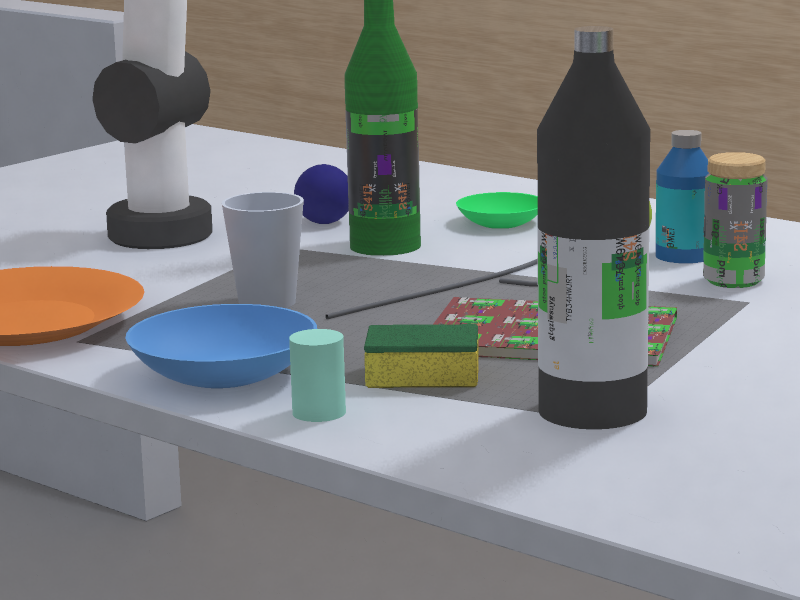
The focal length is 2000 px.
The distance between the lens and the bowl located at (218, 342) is 1.78 m.
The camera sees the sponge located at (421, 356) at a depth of 1.68 m.
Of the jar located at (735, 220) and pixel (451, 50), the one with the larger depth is pixel (451, 50).
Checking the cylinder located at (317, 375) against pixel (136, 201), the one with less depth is the cylinder located at (317, 375).
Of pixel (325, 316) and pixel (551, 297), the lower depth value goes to pixel (551, 297).
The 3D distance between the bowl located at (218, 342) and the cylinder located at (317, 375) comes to 0.21 m.
